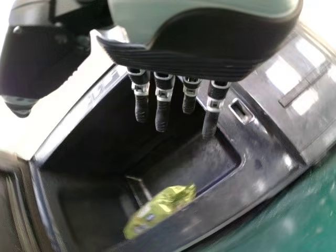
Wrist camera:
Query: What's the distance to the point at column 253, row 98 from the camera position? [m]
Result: around 0.152 m
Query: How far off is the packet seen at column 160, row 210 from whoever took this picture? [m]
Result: around 0.233 m
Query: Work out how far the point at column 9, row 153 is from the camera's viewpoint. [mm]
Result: around 264 mm
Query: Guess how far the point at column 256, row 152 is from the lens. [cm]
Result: around 16.4 cm
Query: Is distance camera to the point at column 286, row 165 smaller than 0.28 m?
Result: yes
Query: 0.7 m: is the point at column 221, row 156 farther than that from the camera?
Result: no
